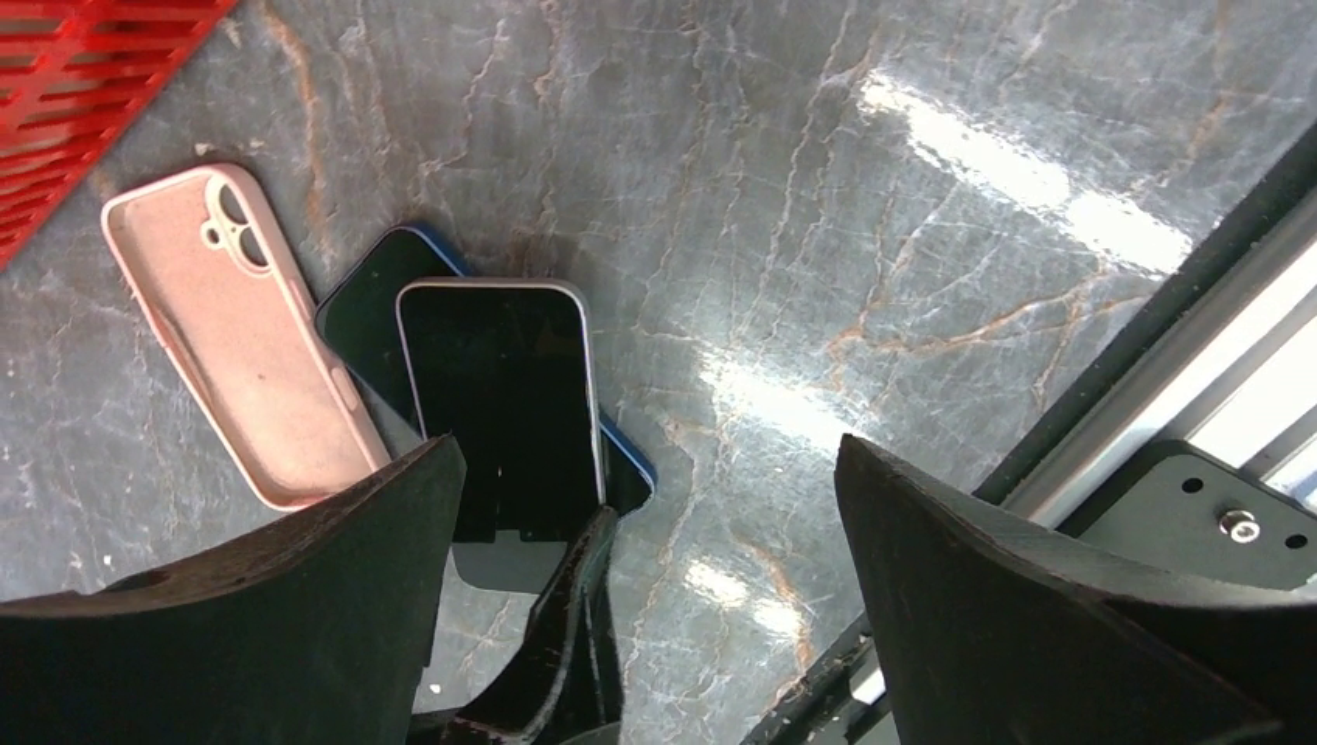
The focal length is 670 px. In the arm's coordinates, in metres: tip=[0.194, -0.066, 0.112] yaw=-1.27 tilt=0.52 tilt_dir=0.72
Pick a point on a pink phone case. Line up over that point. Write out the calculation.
Pink phone case: pixel (221, 295)
Where the gripper would land: (713, 309)
Offset right in the image ≈ -0.207 m
Offset up in the image ≈ -0.005 m (as if seen from straight overhead; perspective puts the point's pixel above the landing spot)
Image right, in the arm's axes = (cos(yaw), sin(yaw)) = (cos(-1.27), sin(-1.27)) = (0.296, -0.955)
Image up, in the arm's axes = (-sin(yaw), cos(yaw)) = (0.955, 0.296)
Move = offset right × image right + offset up × image up = -0.207 × (0.296, -0.955) + (-0.005) × (0.955, 0.296) = (-0.066, 0.196) m
New position = tip + move = (0.194, -0.066) + (-0.066, 0.196) = (0.128, 0.130) m
Distance to move = √((-0.066)² + 0.196²) = 0.207 m
Already lined up (within 0.02 m)? 0.207 ≥ 0.02, so no
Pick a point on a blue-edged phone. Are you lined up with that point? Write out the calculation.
Blue-edged phone: pixel (409, 256)
Where the gripper would land: (713, 309)
Offset right in the image ≈ -0.112 m
Offset up in the image ≈ 0.017 m
Image right, in the arm's axes = (cos(yaw), sin(yaw)) = (cos(-1.27), sin(-1.27)) = (0.296, -0.955)
Image up, in the arm's axes = (-sin(yaw), cos(yaw)) = (0.955, 0.296)
Move = offset right × image right + offset up × image up = -0.112 × (0.296, -0.955) + 0.017 × (0.955, 0.296) = (-0.017, 0.112) m
New position = tip + move = (0.194, -0.066) + (-0.017, 0.112) = (0.177, 0.046) m
Distance to move = √((-0.017)² + 0.112²) = 0.113 m
Lined up (within 0.02 m)? 0.113 ≥ 0.02, so no
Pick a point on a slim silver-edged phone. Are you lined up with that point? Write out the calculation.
Slim silver-edged phone: pixel (496, 332)
Where the gripper would land: (713, 309)
Offset right in the image ≈ -0.075 m
Offset up in the image ≈ -0.007 m
Image right, in the arm's axes = (cos(yaw), sin(yaw)) = (cos(-1.27), sin(-1.27)) = (0.296, -0.955)
Image up, in the arm's axes = (-sin(yaw), cos(yaw)) = (0.955, 0.296)
Move = offset right × image right + offset up × image up = -0.075 × (0.296, -0.955) + (-0.007) × (0.955, 0.296) = (-0.029, 0.070) m
New position = tip + move = (0.194, -0.066) + (-0.029, 0.070) = (0.165, 0.004) m
Distance to move = √((-0.029)² + 0.070²) = 0.076 m
Lined up (within 0.02 m)? 0.076 ≥ 0.02, so no
